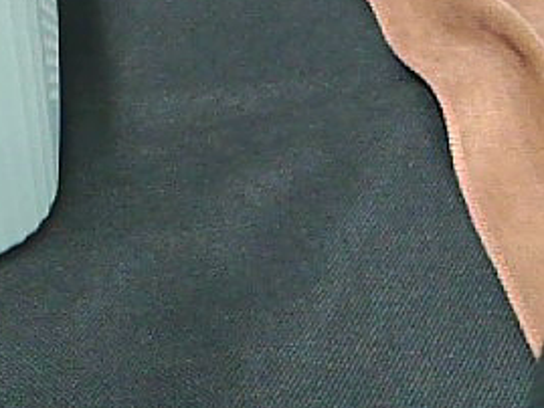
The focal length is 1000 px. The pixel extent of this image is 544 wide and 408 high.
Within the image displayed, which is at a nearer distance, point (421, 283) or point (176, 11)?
point (421, 283)

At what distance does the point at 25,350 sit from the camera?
1.313 feet

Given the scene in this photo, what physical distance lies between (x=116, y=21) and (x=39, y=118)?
15.1 centimetres

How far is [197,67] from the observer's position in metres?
0.51

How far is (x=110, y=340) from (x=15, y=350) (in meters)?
0.04

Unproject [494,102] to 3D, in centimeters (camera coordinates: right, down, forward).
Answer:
(10.7, -5.0, 49.8)

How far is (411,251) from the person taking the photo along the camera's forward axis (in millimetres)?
444

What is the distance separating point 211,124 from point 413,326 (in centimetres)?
13.8

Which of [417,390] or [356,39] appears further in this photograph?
[356,39]

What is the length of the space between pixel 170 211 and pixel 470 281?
13.2 cm

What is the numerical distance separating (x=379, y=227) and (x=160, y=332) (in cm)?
11.0

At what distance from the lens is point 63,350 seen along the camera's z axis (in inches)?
15.82

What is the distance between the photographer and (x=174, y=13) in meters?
0.53

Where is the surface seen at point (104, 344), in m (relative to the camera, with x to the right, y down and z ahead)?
(-0.068, 0.057, 0.405)

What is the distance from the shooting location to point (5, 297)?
414 millimetres

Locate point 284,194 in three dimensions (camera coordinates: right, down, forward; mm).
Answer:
(5, -4, 459)

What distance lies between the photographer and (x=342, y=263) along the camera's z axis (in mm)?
438

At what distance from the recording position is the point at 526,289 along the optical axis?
0.44 m

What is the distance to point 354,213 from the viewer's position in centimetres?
45.5

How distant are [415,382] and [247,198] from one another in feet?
0.36

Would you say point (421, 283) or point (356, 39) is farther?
point (356, 39)
